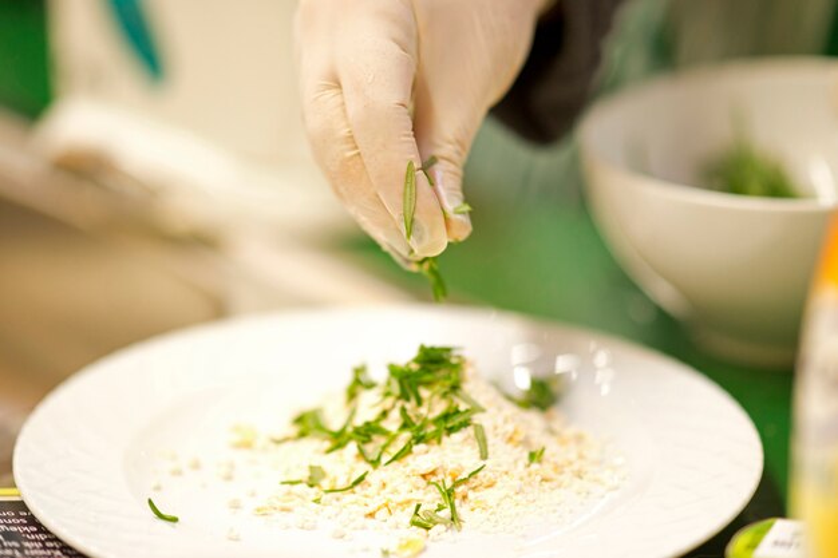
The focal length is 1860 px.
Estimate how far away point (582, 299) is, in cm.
89.0
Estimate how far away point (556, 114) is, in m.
0.82
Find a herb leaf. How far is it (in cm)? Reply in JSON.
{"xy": [410, 198], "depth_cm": 63.4}
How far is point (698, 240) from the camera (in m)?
0.75
